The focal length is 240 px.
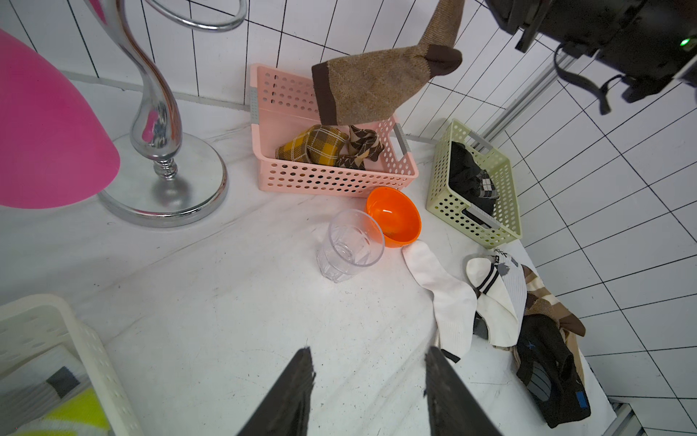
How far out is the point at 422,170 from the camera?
2.066 feet

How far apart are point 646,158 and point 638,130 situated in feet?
0.20

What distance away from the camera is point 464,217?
1.748 ft

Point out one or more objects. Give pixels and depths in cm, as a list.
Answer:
- pink basket [331, 181]: 42.2 cm
- brown sock [373, 86]: 32.0 cm
- tabletop [226, 302]: 30.6 cm
- plaid socks [313, 147]: 43.7 cm

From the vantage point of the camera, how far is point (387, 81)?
0.32 m

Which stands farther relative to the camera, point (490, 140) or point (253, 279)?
point (490, 140)

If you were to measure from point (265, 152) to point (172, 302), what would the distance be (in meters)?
0.26

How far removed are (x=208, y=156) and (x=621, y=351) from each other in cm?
90.4

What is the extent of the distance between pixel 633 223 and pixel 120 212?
0.91 m

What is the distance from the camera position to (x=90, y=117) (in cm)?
18.2

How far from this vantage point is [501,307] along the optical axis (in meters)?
0.46

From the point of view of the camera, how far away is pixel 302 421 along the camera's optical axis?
83 millimetres

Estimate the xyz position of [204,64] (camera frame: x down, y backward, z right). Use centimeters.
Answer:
(-25.3, -42.8, -27.3)

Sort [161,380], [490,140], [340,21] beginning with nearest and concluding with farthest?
[161,380]
[340,21]
[490,140]

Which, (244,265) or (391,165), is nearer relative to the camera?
(244,265)

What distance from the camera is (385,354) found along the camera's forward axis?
0.36 meters

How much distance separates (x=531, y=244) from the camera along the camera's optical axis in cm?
71.0

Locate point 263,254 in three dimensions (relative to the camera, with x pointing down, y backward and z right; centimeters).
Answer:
(4.9, -35.4, -13.9)
